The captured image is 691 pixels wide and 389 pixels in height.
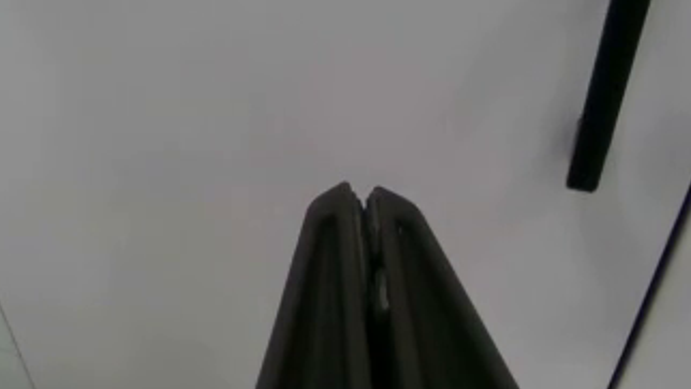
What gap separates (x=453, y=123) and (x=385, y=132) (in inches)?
1.18

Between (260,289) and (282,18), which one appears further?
(260,289)

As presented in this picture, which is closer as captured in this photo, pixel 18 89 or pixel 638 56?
pixel 638 56

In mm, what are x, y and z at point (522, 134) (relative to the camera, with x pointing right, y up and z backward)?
(67, 22, -270)

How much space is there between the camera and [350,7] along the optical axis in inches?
10.52

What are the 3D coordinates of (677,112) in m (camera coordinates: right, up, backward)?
(0.111, 0.027, -0.241)

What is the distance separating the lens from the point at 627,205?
0.268 m

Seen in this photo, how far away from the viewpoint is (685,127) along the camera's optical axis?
243 mm

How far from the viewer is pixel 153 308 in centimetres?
42.5

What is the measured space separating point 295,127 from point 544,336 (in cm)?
14.8

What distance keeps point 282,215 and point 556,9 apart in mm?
162

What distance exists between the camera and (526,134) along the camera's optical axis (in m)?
0.269

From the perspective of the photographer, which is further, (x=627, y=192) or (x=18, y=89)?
(x=18, y=89)

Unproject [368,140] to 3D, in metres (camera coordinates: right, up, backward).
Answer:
(0.010, 0.022, -0.299)

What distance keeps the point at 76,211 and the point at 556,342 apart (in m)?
0.265

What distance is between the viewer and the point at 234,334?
1.355ft

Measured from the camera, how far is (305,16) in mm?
277

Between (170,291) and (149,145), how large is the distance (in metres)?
0.104

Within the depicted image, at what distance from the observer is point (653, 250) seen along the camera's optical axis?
27.4 cm

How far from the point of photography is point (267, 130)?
1.036 ft

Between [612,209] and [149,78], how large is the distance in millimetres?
206
